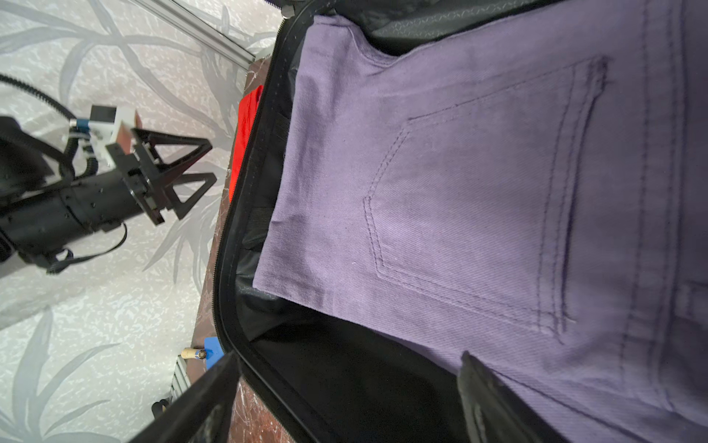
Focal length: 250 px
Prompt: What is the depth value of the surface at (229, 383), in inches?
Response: 3.4 inches

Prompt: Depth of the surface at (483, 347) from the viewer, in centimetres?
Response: 14.2 centimetres

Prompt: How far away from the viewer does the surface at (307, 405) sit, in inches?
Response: 6.8 inches

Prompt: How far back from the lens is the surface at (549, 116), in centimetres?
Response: 13.0 centimetres

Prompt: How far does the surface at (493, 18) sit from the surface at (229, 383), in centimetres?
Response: 27.3 centimetres

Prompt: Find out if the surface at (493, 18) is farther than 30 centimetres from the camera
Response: no

